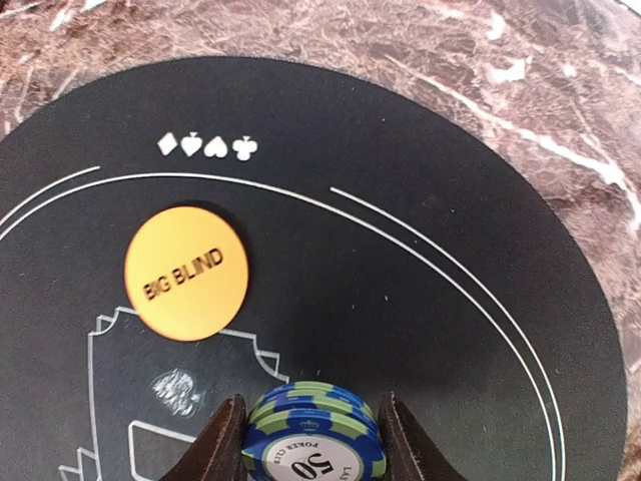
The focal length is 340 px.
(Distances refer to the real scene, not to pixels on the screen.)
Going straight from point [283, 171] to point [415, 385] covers 93 millimeters.
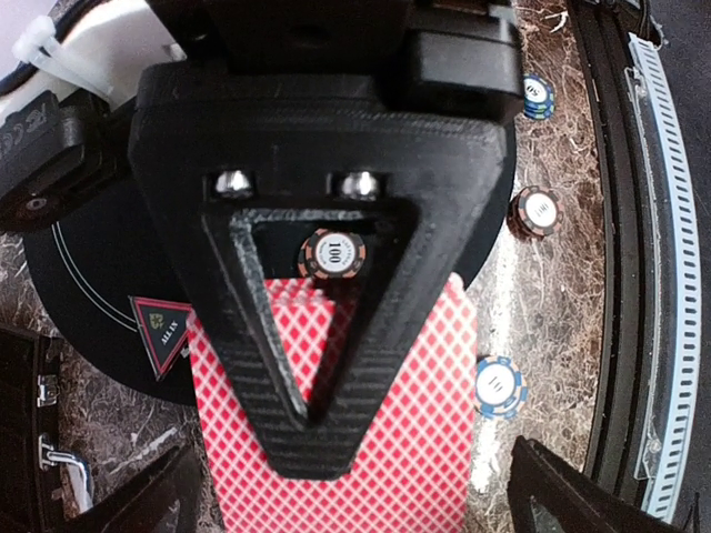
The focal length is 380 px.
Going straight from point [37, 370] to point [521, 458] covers 331 millimeters.
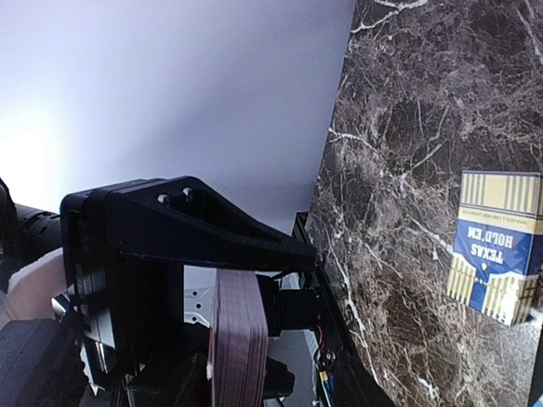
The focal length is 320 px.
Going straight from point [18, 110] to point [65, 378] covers 577 millimeters.
